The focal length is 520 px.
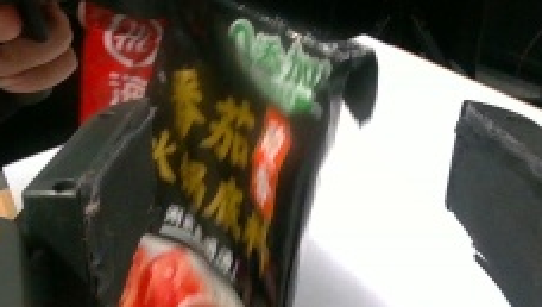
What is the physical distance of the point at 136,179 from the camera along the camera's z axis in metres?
0.087

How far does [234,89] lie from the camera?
0.152m

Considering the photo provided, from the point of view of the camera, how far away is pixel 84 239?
0.070 meters

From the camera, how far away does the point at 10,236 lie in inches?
2.59

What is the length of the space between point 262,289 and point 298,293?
9.37 inches

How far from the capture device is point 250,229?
158 mm

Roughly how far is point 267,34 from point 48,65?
175 millimetres

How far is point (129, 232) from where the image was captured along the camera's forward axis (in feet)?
0.279

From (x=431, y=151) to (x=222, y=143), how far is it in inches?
15.43

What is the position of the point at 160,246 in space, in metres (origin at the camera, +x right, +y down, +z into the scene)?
(-0.040, 0.033, 0.187)

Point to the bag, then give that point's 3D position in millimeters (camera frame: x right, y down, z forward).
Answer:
(224, 222), at (-15, 22, 166)

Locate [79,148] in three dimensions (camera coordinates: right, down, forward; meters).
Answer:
(-0.029, -0.001, 0.079)

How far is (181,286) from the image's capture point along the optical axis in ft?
0.589

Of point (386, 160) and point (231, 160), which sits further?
point (386, 160)

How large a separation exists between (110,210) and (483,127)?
0.063 meters

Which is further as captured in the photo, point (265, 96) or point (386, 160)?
point (386, 160)

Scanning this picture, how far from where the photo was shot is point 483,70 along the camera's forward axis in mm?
1809

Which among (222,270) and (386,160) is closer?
(222,270)
